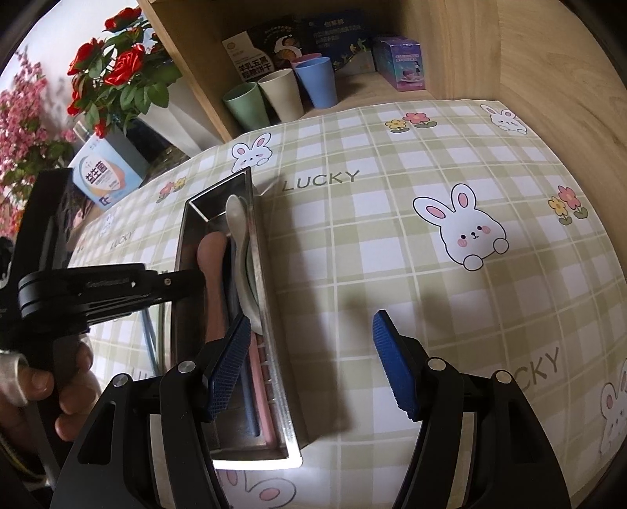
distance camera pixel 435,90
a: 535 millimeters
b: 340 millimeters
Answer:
b
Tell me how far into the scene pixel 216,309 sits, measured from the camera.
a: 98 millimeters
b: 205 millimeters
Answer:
b
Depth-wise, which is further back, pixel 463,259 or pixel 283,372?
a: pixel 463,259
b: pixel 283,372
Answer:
a
